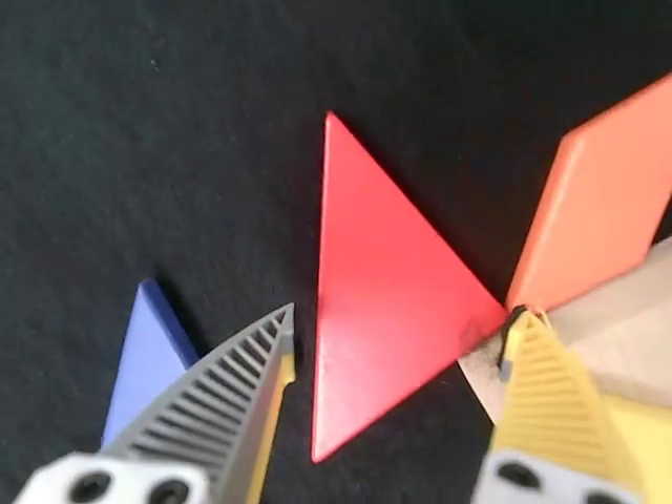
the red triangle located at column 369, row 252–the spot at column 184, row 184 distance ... 50 millimeters
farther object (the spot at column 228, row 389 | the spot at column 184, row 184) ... the spot at column 184, row 184
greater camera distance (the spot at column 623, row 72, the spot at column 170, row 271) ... the spot at column 170, row 271
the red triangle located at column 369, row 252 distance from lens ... 119 millimeters
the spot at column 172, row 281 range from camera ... 129 millimeters
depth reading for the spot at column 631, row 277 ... 115 millimeters
